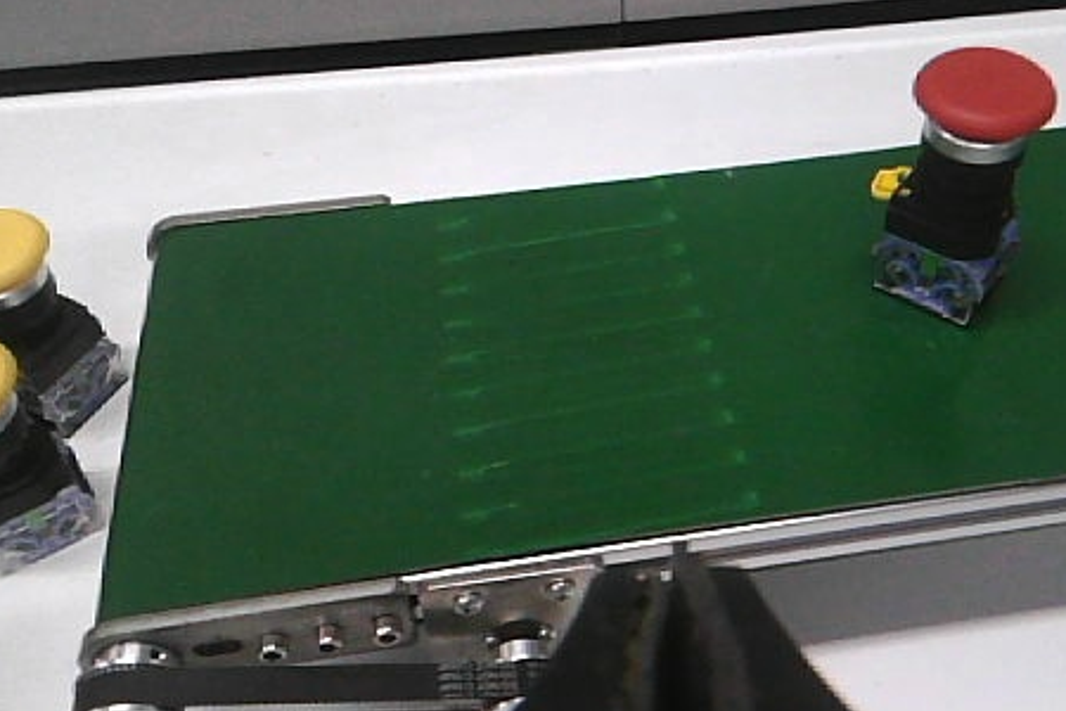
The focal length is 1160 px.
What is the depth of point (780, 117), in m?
0.55
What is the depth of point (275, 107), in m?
0.55
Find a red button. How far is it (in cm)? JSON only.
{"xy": [984, 93], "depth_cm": 31.5}
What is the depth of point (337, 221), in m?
0.39
